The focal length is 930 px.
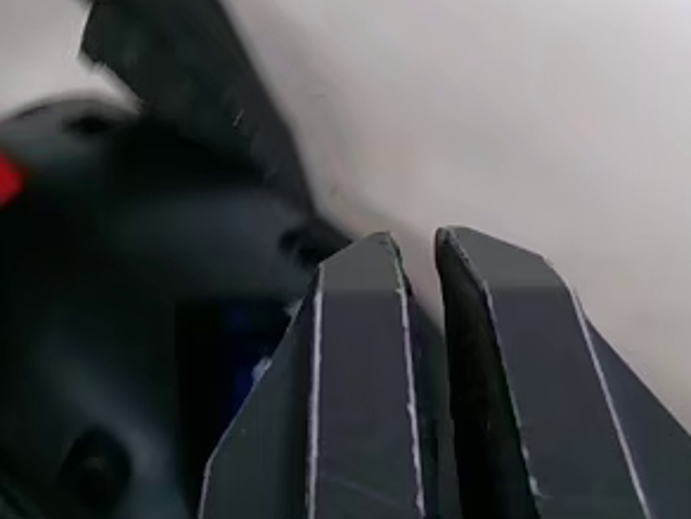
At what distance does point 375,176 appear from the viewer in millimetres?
155

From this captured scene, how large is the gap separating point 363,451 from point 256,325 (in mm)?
56

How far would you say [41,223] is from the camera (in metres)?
0.126

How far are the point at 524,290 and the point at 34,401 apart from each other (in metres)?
0.067

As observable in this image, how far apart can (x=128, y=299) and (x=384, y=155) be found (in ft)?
0.185

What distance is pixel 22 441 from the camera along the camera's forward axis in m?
0.115

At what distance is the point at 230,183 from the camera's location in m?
0.132

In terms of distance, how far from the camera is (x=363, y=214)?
151 mm

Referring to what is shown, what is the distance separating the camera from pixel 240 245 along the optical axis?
125mm

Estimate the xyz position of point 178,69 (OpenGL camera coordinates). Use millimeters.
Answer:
(-26, 29, -140)

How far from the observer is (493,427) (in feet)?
0.229

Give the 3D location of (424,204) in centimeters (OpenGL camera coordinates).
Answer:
(1.3, 0.9, -15.2)

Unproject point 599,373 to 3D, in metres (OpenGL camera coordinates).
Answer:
(0.019, -0.008, -0.071)

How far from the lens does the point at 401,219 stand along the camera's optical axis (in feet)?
0.494

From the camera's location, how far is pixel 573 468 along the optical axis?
63 mm

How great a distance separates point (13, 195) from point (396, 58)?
0.074 meters

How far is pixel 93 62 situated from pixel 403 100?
0.054 metres
